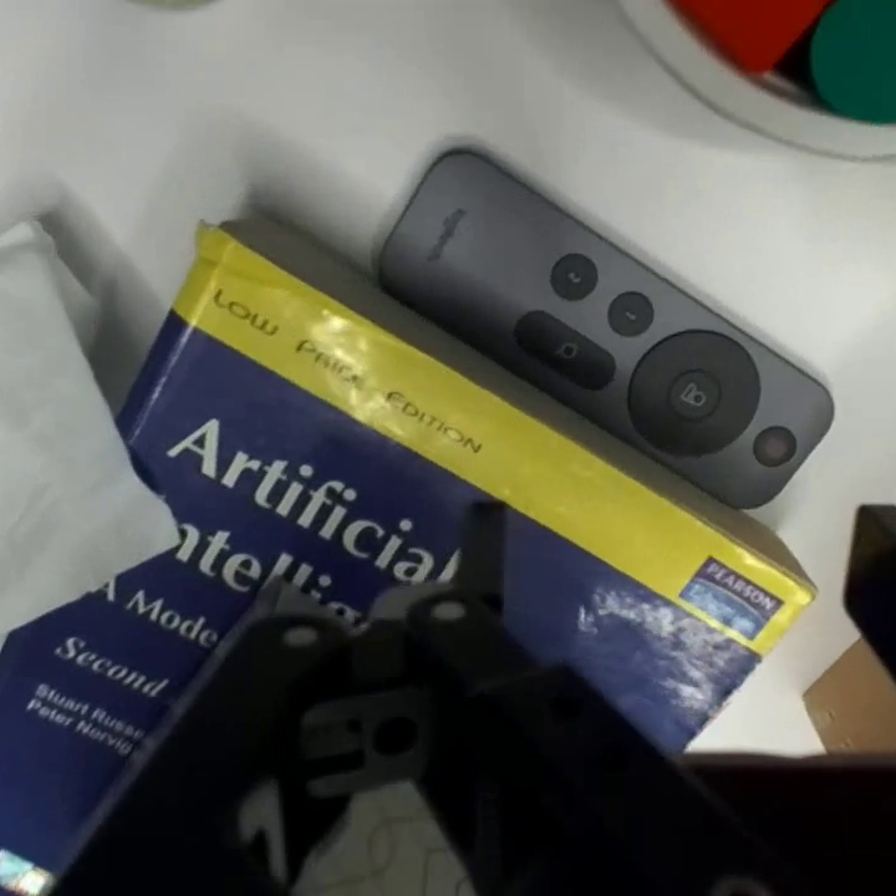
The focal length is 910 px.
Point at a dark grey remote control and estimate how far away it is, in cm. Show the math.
Pixel: (505, 266)
Edge pixels: (407, 202), (798, 468)
Span in pixels = √((798 - 407)² + (468 - 202)²) = 473 px
True span ≈ 14.1 cm
Depth = focal length · true span / span in pixels = 910 · 14.1 / 473 = 27.1 cm
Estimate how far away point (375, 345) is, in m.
0.227
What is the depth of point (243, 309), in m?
0.223
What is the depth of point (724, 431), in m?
0.275
